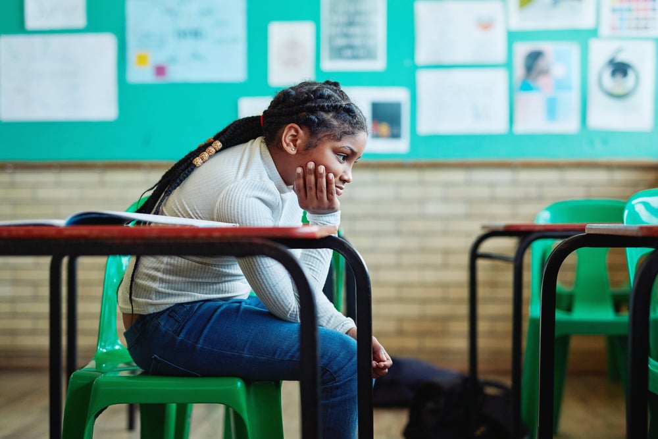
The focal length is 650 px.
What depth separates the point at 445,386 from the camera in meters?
2.30

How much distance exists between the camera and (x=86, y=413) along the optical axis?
125 centimetres

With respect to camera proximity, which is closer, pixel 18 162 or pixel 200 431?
pixel 200 431

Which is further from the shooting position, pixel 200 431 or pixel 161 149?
pixel 161 149

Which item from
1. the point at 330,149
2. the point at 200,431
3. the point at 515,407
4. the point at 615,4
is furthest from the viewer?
the point at 615,4

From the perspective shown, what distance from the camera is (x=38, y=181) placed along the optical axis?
10.4 ft

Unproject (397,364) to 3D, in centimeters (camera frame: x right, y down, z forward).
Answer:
(29, 62, 276)

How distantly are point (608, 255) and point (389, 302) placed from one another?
3.44 ft

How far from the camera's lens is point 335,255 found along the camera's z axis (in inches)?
72.0

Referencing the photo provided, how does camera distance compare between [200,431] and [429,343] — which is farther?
[429,343]

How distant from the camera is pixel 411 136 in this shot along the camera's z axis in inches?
120

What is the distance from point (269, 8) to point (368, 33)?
49 centimetres

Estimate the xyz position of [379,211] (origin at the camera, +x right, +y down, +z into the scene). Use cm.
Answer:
(24, -4, 310)

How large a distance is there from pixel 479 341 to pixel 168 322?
220 cm

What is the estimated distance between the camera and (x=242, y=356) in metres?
1.14

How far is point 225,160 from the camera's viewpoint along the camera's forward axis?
1281 millimetres

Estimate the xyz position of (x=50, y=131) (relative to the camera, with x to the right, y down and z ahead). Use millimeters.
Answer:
(-1357, -427, 3148)

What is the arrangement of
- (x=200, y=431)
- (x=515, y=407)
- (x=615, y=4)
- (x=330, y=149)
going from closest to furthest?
(x=330, y=149) < (x=515, y=407) < (x=200, y=431) < (x=615, y=4)

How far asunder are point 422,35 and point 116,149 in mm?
1567

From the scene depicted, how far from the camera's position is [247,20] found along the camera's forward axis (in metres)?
3.07

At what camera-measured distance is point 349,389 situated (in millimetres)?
1156

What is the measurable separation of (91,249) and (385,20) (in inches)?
97.2

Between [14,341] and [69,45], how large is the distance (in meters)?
1.48
